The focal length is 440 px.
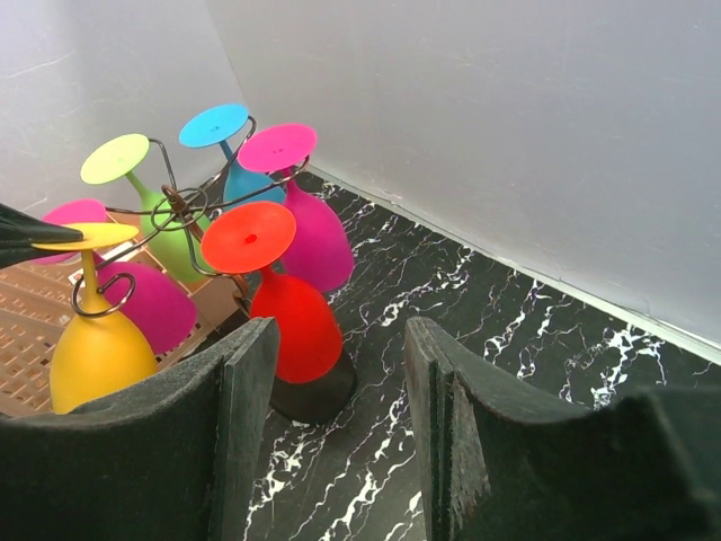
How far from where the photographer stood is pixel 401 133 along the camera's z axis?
0.72 metres

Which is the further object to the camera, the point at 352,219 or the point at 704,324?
the point at 352,219

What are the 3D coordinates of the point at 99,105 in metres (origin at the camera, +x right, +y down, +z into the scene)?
(-0.475, -0.307, 0.796)

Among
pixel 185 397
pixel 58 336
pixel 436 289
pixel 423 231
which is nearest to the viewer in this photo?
pixel 185 397

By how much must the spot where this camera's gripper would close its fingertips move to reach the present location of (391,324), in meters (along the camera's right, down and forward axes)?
(0.053, 0.058, 0.520)

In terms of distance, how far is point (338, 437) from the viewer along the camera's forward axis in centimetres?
57.4

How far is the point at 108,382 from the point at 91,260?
0.309 ft

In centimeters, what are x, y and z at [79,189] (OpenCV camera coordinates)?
(-53.6, -16.1, 83.5)

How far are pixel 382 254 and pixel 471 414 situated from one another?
685 mm

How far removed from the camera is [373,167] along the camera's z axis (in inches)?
32.70

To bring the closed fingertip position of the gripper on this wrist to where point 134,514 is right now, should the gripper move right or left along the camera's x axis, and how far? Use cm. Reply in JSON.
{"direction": "left", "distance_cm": 2.5}

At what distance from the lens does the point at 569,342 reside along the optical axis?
0.60 meters

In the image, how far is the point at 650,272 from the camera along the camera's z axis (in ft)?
1.88

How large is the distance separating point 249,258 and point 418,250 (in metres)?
0.46

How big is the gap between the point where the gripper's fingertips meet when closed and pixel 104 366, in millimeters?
271

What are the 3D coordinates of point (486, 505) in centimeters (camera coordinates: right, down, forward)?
(2.0, 3.8, 7.2)

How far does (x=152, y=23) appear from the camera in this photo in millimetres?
798

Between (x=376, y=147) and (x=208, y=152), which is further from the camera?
(x=208, y=152)

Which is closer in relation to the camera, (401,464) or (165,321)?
(165,321)

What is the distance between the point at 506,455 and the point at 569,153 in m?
0.57

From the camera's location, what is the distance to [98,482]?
0.177 ft

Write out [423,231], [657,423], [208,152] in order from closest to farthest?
1. [657,423]
2. [423,231]
3. [208,152]

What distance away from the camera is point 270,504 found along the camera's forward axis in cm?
53.6

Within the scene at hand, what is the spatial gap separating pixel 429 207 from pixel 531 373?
1.119 feet

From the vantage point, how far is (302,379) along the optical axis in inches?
17.15

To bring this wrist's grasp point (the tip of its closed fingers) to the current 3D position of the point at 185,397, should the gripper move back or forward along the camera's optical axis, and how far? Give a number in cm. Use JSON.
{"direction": "back", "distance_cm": 7.1}

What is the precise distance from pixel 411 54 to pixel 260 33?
0.35 meters
